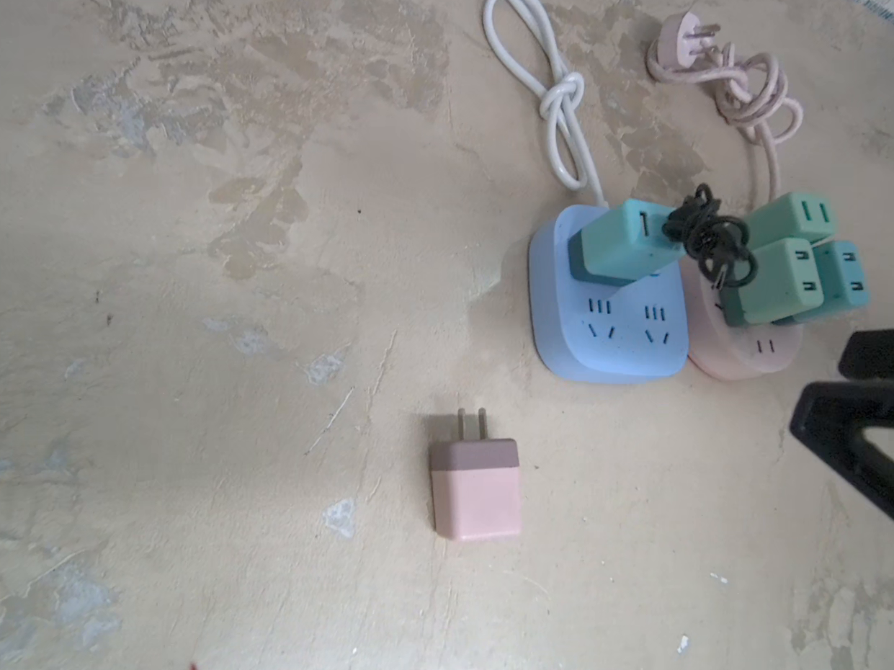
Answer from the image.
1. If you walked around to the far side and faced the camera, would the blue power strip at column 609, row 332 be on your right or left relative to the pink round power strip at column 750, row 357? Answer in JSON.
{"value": "right"}
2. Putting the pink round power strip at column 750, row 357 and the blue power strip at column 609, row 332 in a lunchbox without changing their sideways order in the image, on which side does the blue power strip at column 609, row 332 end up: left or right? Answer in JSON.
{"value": "left"}
